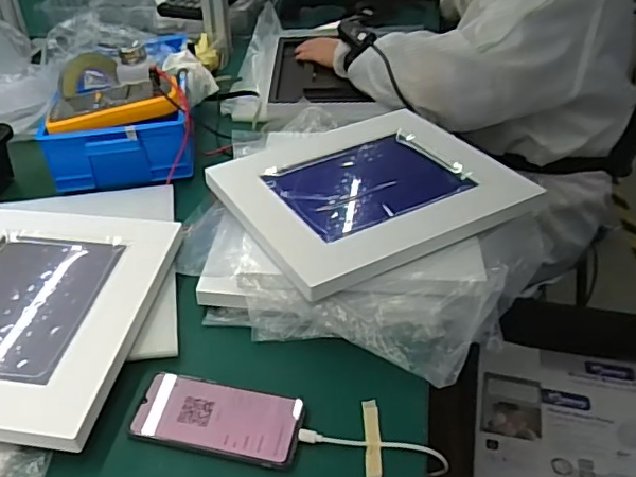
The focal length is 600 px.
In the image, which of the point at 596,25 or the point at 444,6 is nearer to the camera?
the point at 596,25

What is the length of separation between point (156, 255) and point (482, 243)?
0.35m

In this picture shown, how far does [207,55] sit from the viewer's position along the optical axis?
1.11 m

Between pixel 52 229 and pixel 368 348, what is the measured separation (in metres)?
0.39

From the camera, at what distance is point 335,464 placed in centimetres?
48.8

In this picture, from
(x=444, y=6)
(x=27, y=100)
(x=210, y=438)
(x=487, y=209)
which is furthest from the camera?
(x=444, y=6)

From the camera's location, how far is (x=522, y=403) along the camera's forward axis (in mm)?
1013

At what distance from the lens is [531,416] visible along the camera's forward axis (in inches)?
39.22

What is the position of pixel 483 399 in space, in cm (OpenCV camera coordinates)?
(28.0, 27.5, 102.2)

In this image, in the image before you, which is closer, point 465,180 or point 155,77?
point 465,180

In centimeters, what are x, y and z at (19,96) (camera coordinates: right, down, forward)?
(-53.6, -25.3, 106.1)

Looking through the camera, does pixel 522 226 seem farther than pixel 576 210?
No

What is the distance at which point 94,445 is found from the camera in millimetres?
489

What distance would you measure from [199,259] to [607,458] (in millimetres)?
714

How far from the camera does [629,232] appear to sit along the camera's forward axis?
2022 millimetres

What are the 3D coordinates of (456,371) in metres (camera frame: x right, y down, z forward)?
(0.126, 0.123, 0.553)

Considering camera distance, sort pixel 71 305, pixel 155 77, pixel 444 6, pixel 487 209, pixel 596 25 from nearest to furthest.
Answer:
pixel 71 305, pixel 487 209, pixel 155 77, pixel 596 25, pixel 444 6

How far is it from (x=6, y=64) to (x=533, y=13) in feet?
2.94

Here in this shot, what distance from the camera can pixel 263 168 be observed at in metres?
0.73

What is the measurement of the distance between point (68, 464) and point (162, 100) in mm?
488

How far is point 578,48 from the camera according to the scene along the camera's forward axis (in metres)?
0.90

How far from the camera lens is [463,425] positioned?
0.86 metres

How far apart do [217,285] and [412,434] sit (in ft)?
0.80
